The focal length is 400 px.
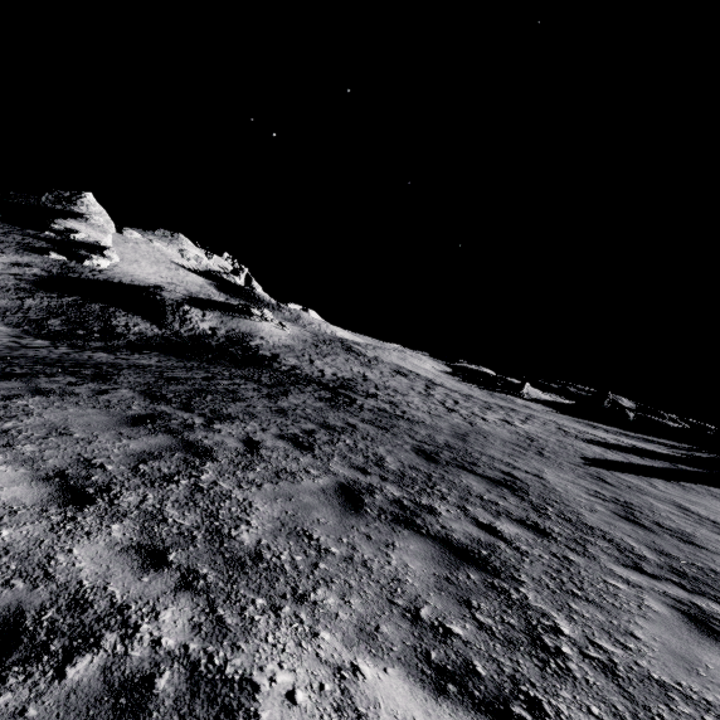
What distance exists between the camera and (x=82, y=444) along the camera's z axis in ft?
17.5

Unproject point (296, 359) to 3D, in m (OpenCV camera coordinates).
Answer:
(-4.77, 0.00, 30.55)

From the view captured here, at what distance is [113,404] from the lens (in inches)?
312

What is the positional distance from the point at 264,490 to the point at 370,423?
6864 millimetres

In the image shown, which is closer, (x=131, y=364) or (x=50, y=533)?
(x=50, y=533)

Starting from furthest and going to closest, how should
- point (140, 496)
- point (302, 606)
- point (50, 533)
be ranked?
point (140, 496)
point (50, 533)
point (302, 606)

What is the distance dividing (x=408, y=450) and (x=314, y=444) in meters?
2.52

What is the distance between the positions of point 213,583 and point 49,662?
3.66 feet

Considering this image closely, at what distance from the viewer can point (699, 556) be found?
6352mm

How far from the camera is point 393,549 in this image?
422 centimetres

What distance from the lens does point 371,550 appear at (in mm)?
4092

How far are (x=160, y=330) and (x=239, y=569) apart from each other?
1227 inches

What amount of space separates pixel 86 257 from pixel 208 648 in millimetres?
60080

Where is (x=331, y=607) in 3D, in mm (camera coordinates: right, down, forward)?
(-209, 1869, 3044)

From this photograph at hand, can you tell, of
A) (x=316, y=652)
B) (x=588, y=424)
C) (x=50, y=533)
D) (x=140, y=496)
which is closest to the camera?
(x=316, y=652)

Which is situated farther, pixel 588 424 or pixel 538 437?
pixel 588 424

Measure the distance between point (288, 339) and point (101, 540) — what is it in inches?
1446

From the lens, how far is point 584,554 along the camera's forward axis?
5.36 metres

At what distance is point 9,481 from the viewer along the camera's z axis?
12.8ft

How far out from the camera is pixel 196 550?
11.3 ft

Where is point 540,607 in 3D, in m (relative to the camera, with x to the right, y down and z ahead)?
(1.65, 2.26, 3.65)

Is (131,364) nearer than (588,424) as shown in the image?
Yes

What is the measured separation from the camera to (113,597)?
8.56 ft
